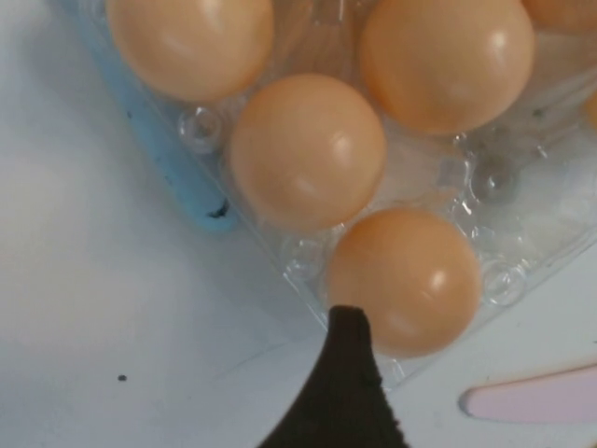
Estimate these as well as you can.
Which object, the point at (x=421, y=45) or the blue strip seen at (x=173, y=173), has more distance to the camera? Reply in plain English. Not visible? Then just say "not visible".
Answer: Measured from the camera, the farther of the point at (x=421, y=45) and the blue strip seen at (x=173, y=173) is the blue strip seen at (x=173, y=173).
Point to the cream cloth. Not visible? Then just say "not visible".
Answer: not visible
I want to know how far the egg seen at (x=404, y=281) is from the camera. In meters, please. Reply in plain English. Not visible? Then just say "not visible".
Answer: The egg seen at (x=404, y=281) sits 0.148 m from the camera.
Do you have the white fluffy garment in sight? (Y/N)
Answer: N
